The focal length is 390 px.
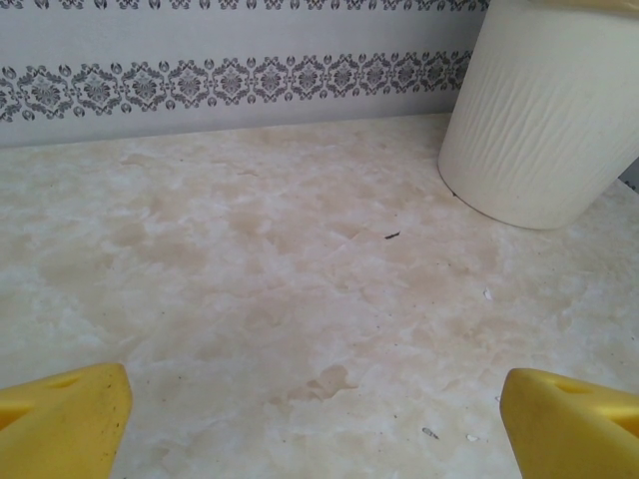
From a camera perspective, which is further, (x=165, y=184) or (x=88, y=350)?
(x=165, y=184)

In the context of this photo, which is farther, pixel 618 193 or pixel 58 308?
pixel 618 193

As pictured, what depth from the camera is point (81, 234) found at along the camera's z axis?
43.8 cm

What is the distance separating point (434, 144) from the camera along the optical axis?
653 millimetres

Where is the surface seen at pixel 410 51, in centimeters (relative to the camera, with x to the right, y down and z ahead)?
(16.1, -31.4, 64.0)

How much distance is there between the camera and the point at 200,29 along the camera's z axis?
1.669 feet

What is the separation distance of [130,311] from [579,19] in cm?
49.9

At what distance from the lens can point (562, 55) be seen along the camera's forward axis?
376 mm

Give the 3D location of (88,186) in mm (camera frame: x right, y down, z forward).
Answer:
(-283, -72, 491)

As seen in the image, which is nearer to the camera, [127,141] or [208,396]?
[208,396]

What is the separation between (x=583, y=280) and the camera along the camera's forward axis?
47.6 cm

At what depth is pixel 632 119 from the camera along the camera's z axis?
0.39 m

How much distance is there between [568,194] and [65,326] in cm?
57.5

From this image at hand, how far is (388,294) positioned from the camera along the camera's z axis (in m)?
0.43

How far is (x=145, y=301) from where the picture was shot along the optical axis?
38.9 centimetres

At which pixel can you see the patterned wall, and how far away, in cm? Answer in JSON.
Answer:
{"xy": [231, 81], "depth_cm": 57.2}

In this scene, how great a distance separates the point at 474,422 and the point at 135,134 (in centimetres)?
56.6

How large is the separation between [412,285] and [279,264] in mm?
152
